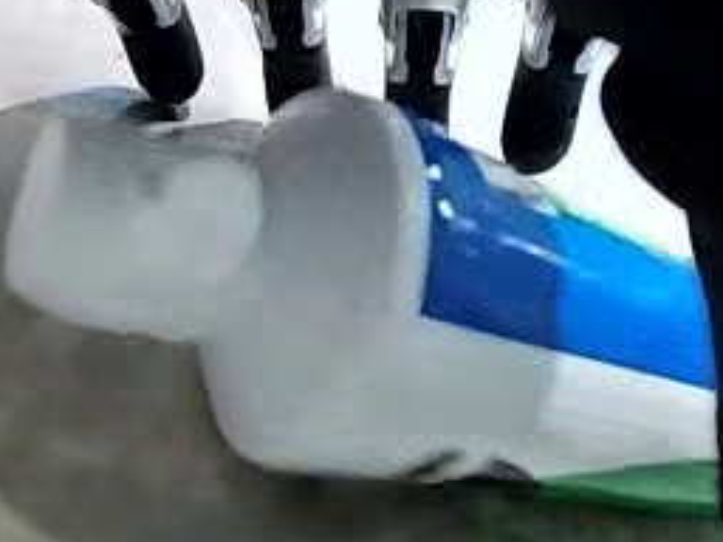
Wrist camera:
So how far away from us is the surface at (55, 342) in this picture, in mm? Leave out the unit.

139

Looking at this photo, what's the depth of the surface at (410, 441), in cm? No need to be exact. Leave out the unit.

14

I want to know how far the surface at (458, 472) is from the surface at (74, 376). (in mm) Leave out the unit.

63

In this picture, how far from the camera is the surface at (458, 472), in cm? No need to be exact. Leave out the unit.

14

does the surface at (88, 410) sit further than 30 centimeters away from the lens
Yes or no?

no

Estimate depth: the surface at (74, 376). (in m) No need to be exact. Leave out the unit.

0.14

